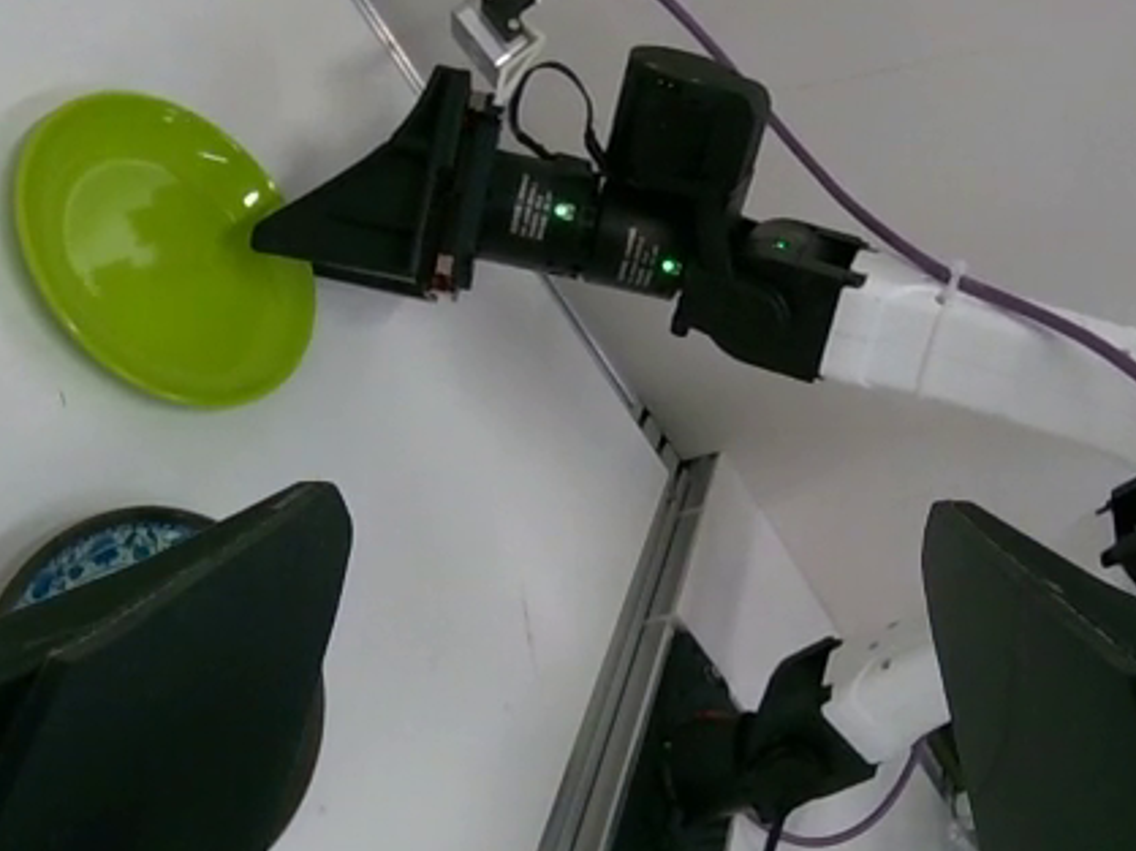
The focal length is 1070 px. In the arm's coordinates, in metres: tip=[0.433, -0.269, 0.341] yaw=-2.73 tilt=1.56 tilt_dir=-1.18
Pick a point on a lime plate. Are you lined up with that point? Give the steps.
Lime plate: pixel (153, 251)
Going straight down, the gripper lands: left of the picture
Offset right in the picture ~ 0.047 m
Offset up in the picture ~ 0.267 m
Picture right, in the arm's axes = (cos(yaw), sin(yaw)) = (cos(-2.73), sin(-2.73)) = (-0.916, -0.400)
Picture up, in the arm's axes = (-sin(yaw), cos(yaw)) = (0.400, -0.916)
Move = offset right * picture right + offset up * picture up = 0.047 * (-0.916, -0.400) + 0.267 * (0.400, -0.916) = (0.064, -0.263) m
New position = tip + move = (0.433, -0.269) + (0.064, -0.263) = (0.497, -0.532) m
Length of the move = sqrt(0.064**2 + (-0.263)**2) = 0.271 m
Lined up (within 0.02 m)? 0.271 >= 0.02, so no
